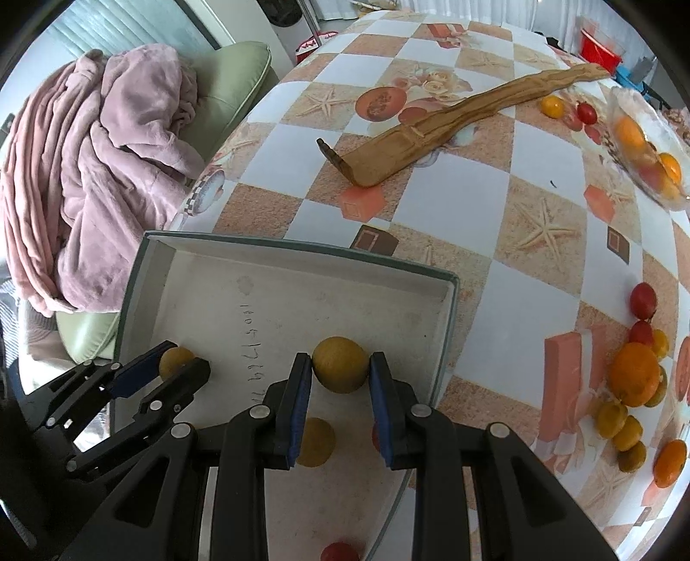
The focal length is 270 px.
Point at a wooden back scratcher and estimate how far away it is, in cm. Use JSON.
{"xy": [384, 154], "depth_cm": 15.6}
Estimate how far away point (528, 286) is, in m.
0.119
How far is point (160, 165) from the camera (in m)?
0.354
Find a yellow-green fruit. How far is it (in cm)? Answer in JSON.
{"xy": [341, 363], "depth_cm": 11.1}
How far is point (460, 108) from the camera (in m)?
0.147
